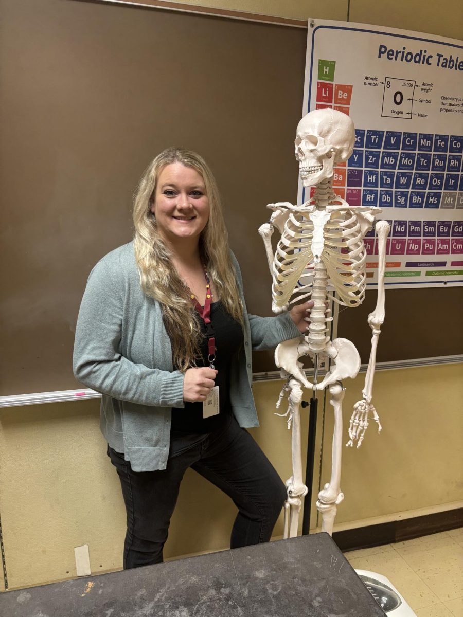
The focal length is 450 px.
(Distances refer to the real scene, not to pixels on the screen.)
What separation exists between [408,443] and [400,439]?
5 centimetres

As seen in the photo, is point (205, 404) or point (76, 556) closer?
point (205, 404)

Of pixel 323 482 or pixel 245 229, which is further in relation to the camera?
pixel 323 482

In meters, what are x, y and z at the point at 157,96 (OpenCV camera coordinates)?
(-0.26, -0.74, 1.57)

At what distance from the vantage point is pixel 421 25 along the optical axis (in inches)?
71.2

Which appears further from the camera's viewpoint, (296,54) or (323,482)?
(323,482)

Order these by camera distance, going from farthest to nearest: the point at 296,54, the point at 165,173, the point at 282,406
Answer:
the point at 282,406 → the point at 296,54 → the point at 165,173

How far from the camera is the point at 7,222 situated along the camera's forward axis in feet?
4.97

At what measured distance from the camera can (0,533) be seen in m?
1.75

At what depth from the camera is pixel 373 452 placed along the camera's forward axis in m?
2.17

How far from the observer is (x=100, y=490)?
72.4 inches

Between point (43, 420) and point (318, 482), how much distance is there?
126 centimetres

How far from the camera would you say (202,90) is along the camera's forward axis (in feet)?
5.28

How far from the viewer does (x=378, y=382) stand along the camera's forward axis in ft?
6.93

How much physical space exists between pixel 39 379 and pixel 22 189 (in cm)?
67

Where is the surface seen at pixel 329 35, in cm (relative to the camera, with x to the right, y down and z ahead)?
(37, -102, 168)

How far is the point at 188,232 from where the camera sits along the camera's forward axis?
1.37m

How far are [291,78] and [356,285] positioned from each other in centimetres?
85

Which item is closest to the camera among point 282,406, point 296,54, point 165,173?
point 165,173

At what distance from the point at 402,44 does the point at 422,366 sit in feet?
4.54

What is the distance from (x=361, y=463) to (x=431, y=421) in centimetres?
42

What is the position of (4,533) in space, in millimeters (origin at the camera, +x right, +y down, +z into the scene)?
(-891, 887, 1764)

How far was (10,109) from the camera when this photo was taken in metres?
1.45
